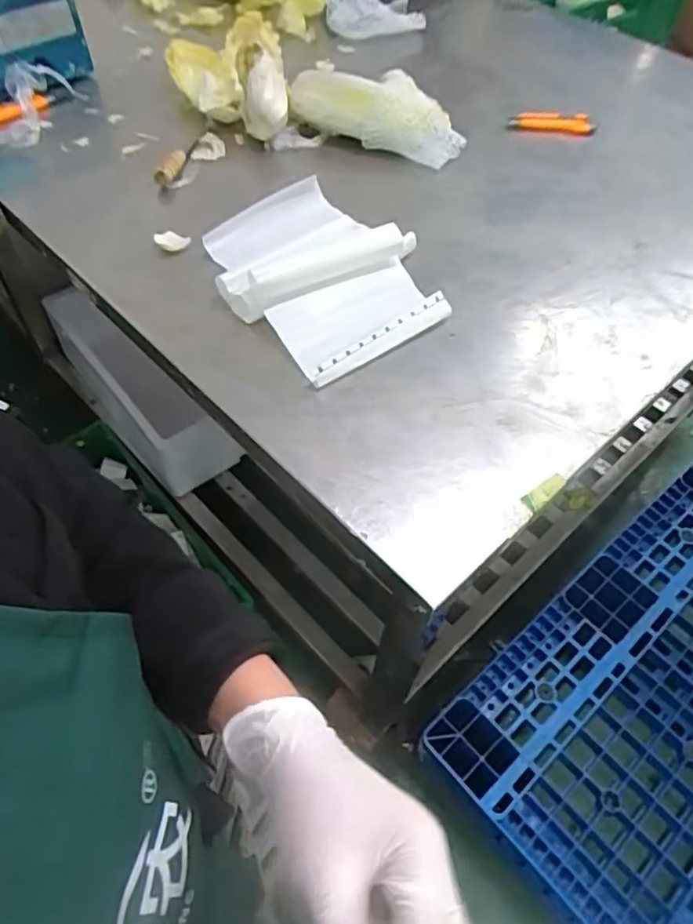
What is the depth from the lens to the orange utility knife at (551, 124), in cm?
104.7
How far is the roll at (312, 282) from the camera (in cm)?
82.7
